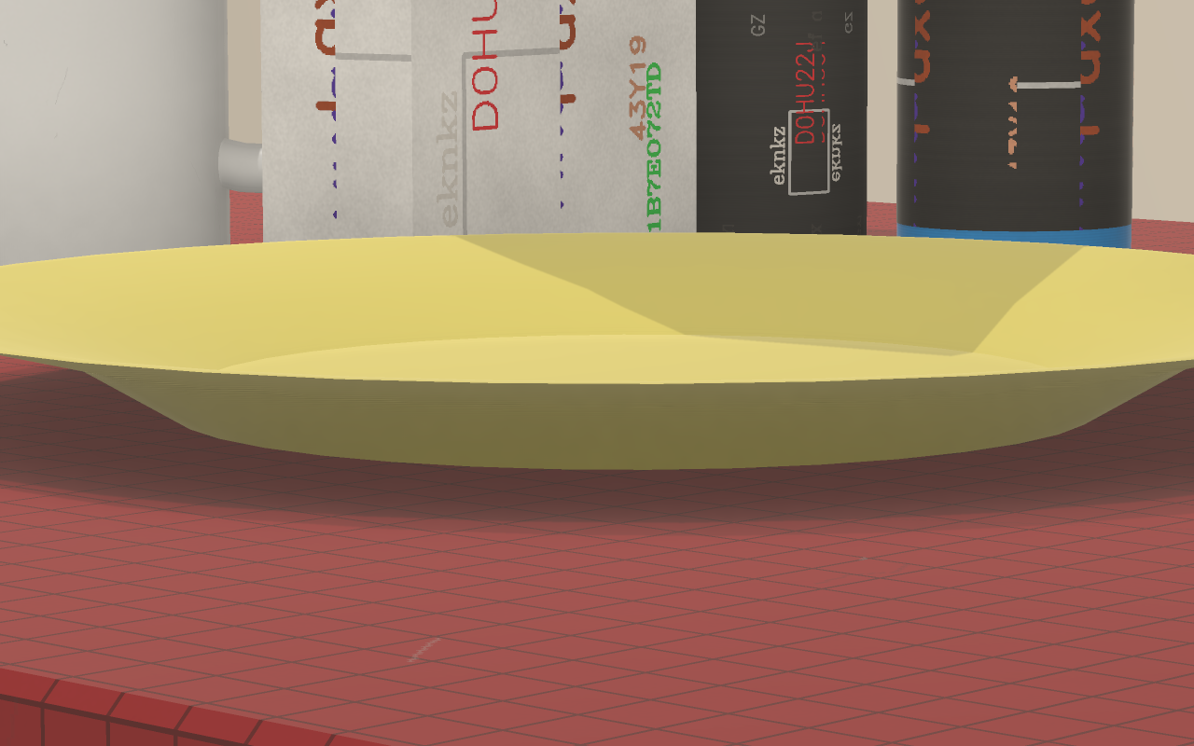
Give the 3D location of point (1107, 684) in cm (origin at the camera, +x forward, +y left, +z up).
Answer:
(41.3, -5.0, -3.0)

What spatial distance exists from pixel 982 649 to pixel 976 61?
1.137 ft

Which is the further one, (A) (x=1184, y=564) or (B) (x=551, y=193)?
(B) (x=551, y=193)

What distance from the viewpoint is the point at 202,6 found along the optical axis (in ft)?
2.71

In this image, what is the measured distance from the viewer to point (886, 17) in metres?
4.69

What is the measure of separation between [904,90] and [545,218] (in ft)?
0.23

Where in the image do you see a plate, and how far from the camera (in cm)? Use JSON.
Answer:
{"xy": [615, 336], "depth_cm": 69.6}

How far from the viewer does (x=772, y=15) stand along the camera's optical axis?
0.84 meters

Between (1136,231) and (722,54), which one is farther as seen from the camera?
(1136,231)

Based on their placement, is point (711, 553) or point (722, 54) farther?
point (722, 54)

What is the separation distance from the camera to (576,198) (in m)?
0.79

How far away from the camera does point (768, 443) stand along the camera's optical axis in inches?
22.04

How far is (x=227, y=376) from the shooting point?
0.53 meters

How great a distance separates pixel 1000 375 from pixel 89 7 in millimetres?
321

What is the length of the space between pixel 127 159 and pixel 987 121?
0.17m

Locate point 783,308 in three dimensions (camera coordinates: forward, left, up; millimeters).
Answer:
(704, -31, 11)

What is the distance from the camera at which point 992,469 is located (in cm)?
56.5

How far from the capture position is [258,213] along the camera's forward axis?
101.5 cm
